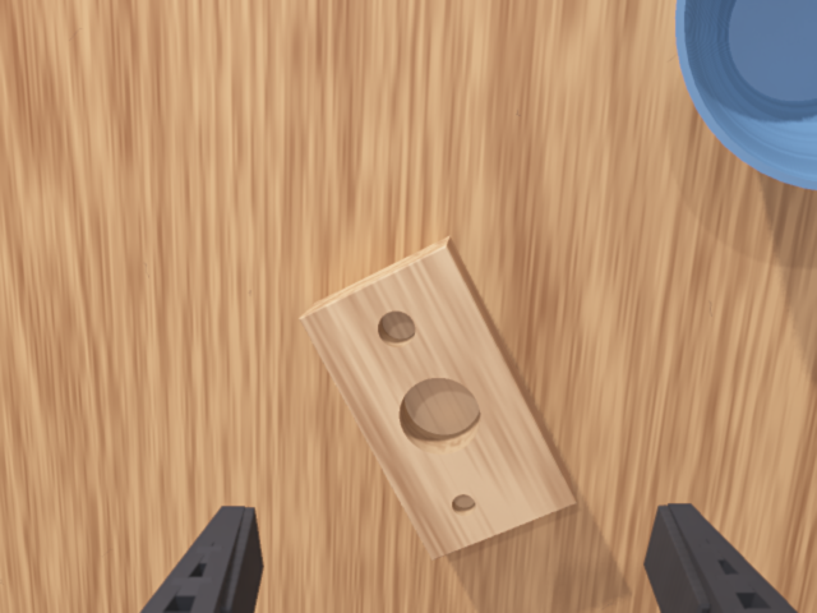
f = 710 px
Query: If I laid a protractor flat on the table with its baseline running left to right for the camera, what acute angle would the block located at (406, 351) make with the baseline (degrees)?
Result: 63°
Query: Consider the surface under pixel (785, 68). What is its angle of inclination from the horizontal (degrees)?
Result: 0°
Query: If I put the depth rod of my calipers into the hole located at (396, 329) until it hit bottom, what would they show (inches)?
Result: 0.4 inches
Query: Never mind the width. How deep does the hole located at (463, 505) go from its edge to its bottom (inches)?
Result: 0.2 inches
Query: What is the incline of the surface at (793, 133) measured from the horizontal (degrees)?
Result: 58°
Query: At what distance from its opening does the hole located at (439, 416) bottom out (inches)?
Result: 0.6 inches
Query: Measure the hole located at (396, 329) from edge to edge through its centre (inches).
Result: 0.5 inches
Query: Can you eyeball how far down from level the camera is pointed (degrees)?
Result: 75°
